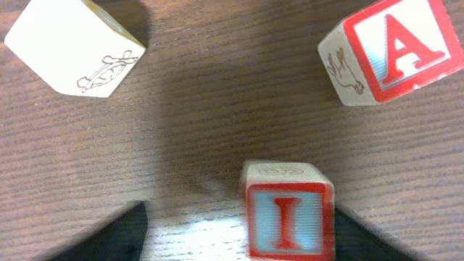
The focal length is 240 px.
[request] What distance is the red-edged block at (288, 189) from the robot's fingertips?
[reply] 2.9 centimeters.
